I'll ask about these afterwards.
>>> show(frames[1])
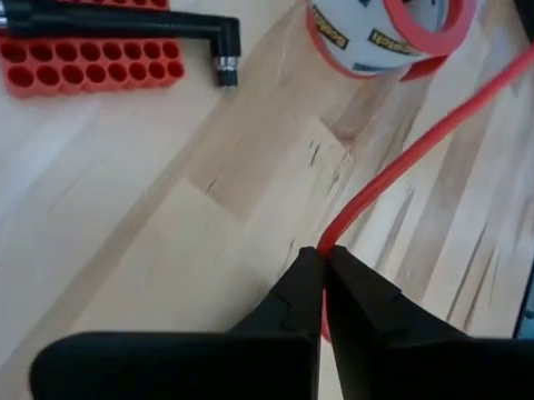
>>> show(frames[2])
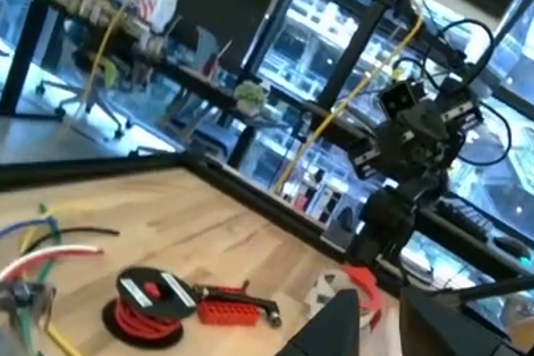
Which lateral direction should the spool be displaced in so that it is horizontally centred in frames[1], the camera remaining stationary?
left
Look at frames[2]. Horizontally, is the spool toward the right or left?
left
